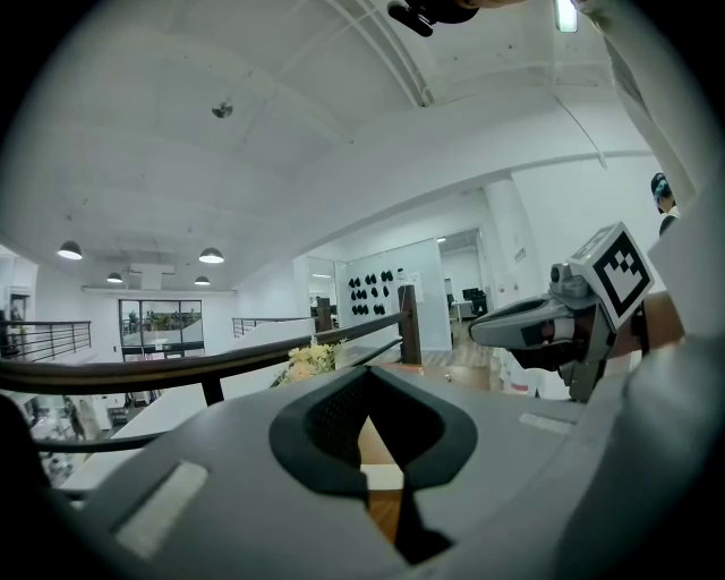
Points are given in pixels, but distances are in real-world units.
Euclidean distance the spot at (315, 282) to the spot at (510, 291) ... 391 cm
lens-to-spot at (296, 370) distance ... 35 cm
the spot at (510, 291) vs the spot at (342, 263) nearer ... the spot at (510, 291)
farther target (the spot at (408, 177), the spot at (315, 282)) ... the spot at (315, 282)
